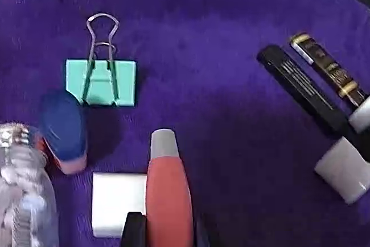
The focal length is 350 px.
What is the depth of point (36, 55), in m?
0.214
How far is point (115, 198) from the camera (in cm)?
15.4
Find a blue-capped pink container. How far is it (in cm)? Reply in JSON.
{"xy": [64, 132], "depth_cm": 15.8}
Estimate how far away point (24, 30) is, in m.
0.209
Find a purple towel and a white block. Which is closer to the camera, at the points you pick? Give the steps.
Purple towel: at (203, 24), depth ≈ 25.2 cm
White block: at (118, 203), depth ≈ 15.3 cm
Compare the depths: 15.3 < 25.2
Closer: white block
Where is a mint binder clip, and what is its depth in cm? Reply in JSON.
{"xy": [101, 81], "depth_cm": 20.1}
